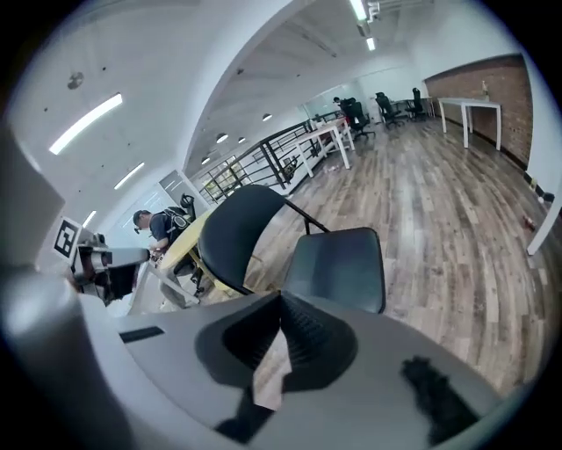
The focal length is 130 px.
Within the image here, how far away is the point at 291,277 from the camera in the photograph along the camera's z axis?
1.798 ft

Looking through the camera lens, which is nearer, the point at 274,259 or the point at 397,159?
the point at 274,259

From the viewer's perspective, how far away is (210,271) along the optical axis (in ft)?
1.10

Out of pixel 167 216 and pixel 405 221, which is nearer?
pixel 405 221

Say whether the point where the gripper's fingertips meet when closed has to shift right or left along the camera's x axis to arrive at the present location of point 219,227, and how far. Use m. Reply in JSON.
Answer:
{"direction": "left", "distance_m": 0.199}

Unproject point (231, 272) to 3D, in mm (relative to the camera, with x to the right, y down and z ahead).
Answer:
(-152, 137, 356)

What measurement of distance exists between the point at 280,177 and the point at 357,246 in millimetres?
2047

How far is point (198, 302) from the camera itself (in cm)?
129.8

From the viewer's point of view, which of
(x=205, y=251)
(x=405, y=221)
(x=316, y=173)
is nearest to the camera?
(x=205, y=251)

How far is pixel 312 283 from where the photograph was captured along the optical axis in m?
0.47

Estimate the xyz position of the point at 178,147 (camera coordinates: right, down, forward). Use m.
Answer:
(-3.436, -2.573, 3.257)

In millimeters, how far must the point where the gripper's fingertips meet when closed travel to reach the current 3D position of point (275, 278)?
1068

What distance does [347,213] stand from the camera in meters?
1.24

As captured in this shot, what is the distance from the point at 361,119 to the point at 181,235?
4381 millimetres

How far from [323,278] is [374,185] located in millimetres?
1444

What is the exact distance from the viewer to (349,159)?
2.24 meters

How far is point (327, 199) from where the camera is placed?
1.58m

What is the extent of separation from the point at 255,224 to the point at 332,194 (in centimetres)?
141.4

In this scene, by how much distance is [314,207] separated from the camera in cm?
159.8

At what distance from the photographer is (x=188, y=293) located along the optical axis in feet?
4.04

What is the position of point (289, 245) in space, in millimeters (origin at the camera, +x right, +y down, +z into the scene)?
(58, 202, 1319)

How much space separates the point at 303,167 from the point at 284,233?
1.96 meters

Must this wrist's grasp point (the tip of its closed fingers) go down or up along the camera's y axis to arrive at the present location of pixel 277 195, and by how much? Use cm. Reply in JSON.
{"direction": "up", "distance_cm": 19.0}

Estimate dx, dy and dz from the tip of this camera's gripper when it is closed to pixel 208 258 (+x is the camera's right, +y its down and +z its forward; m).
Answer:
(-0.205, 0.040, 0.230)

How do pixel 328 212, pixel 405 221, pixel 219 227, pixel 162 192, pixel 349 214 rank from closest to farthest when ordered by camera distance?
pixel 219 227 → pixel 405 221 → pixel 349 214 → pixel 328 212 → pixel 162 192

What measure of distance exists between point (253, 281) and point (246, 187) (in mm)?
971

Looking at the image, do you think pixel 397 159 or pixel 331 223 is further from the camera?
pixel 397 159
